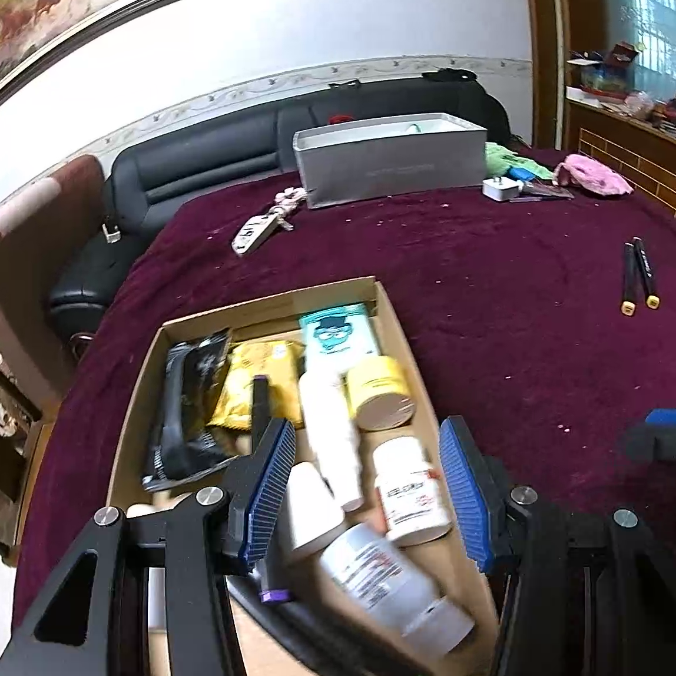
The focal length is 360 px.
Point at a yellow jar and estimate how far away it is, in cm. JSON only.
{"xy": [381, 390], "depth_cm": 21.1}
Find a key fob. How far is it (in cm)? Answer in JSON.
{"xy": [256, 231], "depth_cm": 44.9}
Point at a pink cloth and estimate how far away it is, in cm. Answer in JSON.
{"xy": [592, 173], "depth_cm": 48.1}
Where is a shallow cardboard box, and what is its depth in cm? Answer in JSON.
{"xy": [267, 301], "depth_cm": 29.6}
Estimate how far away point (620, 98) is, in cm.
87.0
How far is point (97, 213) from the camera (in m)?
1.256
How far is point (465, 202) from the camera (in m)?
0.483
